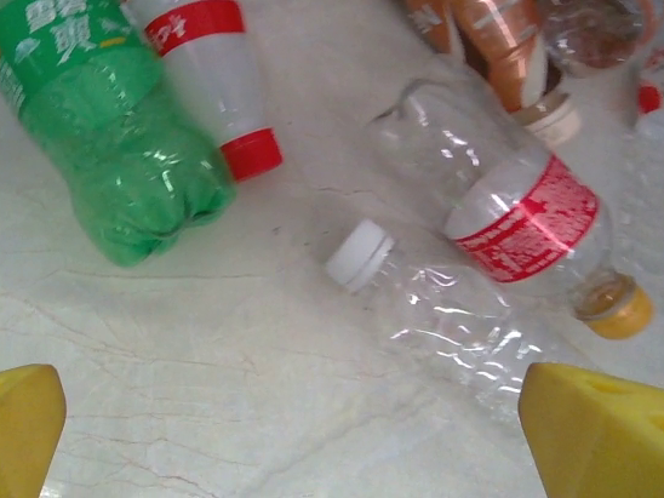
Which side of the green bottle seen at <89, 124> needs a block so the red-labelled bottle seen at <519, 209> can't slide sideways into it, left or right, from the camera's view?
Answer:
Right
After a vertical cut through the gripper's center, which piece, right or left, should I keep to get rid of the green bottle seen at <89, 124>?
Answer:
Right
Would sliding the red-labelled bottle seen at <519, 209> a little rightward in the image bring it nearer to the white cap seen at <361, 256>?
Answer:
No
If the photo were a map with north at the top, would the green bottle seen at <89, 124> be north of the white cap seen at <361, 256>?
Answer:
Yes
